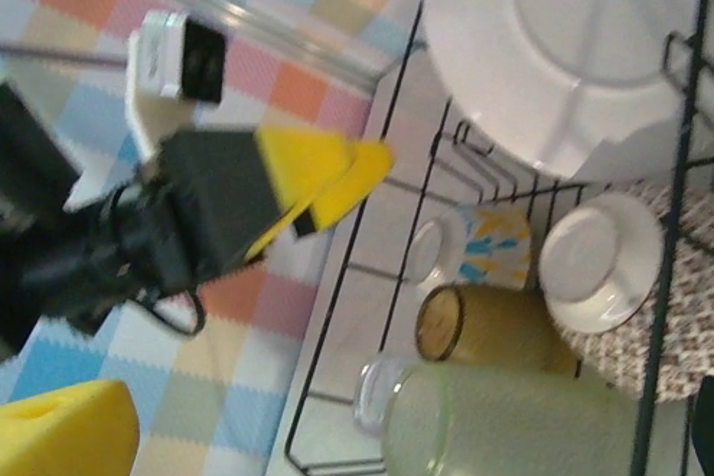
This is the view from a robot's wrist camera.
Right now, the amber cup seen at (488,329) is nine inches from the gripper tips.
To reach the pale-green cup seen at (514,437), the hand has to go right.
